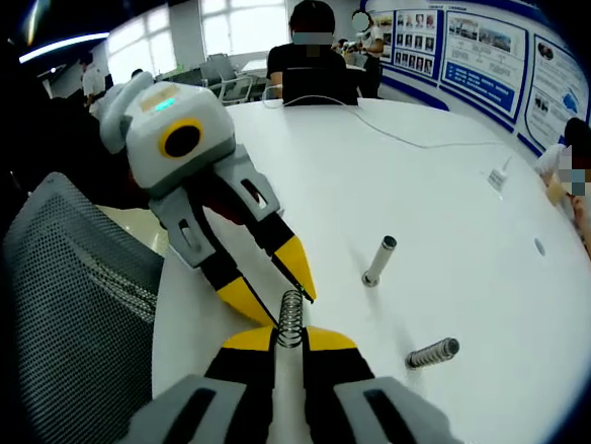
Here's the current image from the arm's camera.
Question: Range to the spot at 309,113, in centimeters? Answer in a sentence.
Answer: From the lens, the spot at 309,113 is about 50.4 centimeters away.

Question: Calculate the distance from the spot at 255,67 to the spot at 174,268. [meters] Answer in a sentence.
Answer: Going straight from the spot at 255,67 to the spot at 174,268 covers 2.257 meters.

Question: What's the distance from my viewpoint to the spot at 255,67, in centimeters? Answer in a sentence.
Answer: Seen from the camera, the spot at 255,67 lies at a depth of 173.8 centimeters.

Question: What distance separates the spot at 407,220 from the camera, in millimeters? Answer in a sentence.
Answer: The distance between the lens and the spot at 407,220 is 239 millimeters.

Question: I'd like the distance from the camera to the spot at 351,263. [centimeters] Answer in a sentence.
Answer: The estimated depth of the spot at 351,263 from the camera is 20.2 centimeters.

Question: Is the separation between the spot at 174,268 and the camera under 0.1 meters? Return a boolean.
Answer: false

